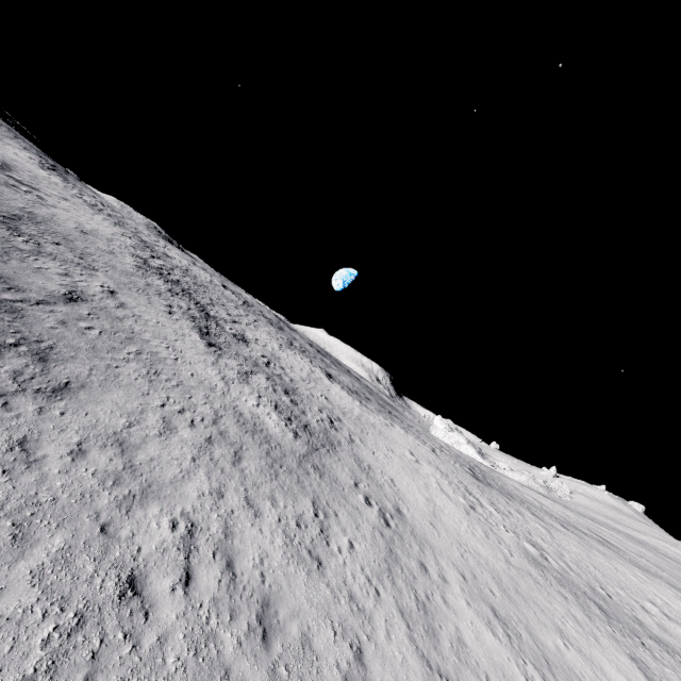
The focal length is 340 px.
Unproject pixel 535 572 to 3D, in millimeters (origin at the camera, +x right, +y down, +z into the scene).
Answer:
(10295, 12259, 17953)

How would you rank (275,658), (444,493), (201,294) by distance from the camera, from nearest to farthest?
(275,658)
(444,493)
(201,294)

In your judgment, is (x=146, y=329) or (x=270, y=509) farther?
(x=146, y=329)

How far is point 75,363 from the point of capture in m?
11.4

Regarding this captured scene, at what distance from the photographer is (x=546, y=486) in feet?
219

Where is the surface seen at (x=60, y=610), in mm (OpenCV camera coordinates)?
(-4629, 4453, 5621)

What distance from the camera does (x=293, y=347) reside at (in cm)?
4638

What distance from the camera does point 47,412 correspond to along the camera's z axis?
8922 millimetres

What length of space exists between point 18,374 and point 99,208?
5460 cm

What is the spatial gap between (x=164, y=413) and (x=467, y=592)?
1327 centimetres

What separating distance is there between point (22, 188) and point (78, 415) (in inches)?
1153

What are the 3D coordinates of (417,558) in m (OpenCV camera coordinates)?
(3.03, 8.55, 13.38)

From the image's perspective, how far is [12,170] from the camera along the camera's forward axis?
32.5 metres

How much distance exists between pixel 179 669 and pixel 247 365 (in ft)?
58.5

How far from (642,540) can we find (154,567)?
222 ft

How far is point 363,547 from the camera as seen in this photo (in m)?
12.0

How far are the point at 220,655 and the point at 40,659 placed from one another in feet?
9.43

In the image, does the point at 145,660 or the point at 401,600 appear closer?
the point at 145,660

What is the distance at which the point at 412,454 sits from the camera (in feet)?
88.3

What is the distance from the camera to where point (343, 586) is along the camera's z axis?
32.1 ft

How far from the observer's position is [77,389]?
34.0ft

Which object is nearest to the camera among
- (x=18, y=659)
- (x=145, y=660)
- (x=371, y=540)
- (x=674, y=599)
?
(x=18, y=659)

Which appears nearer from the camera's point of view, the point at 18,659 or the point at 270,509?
the point at 18,659
